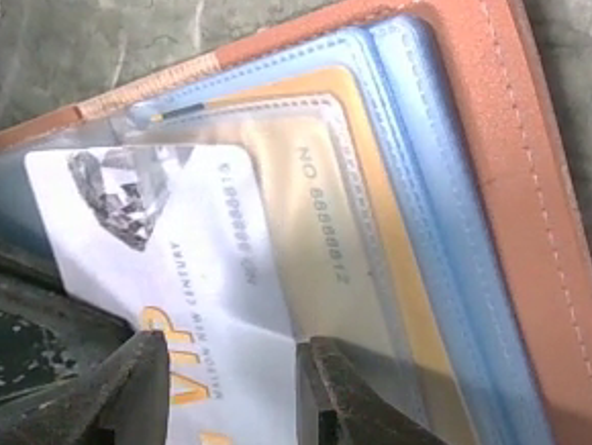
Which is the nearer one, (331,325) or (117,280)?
(331,325)

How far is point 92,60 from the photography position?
0.172 m

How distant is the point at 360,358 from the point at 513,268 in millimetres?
39

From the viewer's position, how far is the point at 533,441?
13.0 centimetres

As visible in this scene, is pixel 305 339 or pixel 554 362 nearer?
pixel 554 362

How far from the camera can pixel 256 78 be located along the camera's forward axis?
0.428 ft

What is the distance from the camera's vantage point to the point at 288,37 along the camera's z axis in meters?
0.131

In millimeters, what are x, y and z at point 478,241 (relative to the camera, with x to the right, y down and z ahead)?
(26, 3, 118)

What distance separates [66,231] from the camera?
0.172 m

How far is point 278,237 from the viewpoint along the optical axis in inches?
5.60

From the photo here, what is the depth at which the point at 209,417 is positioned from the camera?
6.98 inches

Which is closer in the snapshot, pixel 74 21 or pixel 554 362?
pixel 554 362

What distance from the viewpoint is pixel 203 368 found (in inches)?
6.73

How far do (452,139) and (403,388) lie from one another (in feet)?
0.165

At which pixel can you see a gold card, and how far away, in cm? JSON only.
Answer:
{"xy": [364, 217], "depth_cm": 12.9}

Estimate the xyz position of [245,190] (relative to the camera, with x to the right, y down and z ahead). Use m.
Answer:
(-0.009, -0.005, 0.141)

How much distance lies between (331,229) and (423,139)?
0.084 ft

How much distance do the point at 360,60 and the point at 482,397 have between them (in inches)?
2.29
